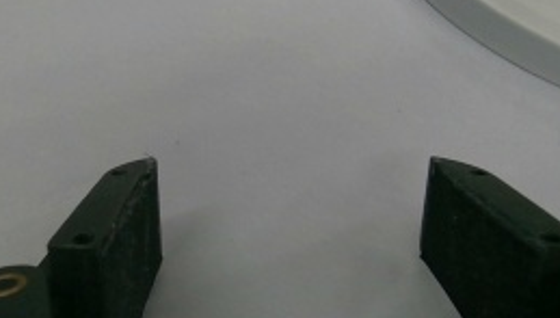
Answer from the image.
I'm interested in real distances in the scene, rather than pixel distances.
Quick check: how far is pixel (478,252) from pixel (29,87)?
They're about 125 millimeters apart.
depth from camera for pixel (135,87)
It's 136 millimeters away.
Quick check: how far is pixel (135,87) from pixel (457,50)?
Looks like 100 millimeters.
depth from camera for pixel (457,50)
It's 152 millimeters away.
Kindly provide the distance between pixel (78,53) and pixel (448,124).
Estimated: 112 millimeters.
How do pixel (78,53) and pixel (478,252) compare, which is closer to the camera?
Pixel (478,252) is closest.
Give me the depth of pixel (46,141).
Around 125 millimeters.
